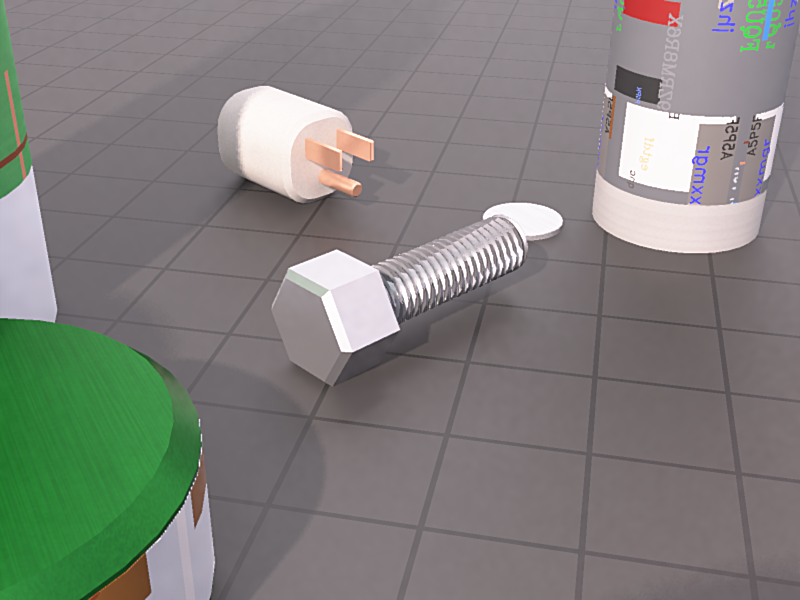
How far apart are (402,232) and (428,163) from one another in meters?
0.059

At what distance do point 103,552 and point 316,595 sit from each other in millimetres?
49

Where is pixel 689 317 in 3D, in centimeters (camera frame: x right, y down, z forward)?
(7.5, 0.5, 26.2)

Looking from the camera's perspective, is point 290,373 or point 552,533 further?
point 290,373

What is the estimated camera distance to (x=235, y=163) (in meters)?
0.331

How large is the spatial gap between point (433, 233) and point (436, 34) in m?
0.241

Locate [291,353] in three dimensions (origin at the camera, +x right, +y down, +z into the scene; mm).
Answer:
(-25, 13, 237)

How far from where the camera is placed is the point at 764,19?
265mm

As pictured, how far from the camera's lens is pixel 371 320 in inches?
8.89

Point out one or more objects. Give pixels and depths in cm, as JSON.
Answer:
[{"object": "bolt", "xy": [364, 302], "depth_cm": 22.5}, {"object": "coin", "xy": [530, 219], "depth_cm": 31.0}]

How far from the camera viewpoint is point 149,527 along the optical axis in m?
0.142

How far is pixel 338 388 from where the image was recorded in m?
0.232

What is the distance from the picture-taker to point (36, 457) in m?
0.151

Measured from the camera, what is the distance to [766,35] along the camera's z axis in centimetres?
26.7

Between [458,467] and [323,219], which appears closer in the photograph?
[458,467]

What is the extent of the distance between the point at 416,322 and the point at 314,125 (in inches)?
3.39

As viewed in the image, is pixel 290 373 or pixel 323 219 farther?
pixel 323 219

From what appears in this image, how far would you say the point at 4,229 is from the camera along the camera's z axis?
0.746 feet
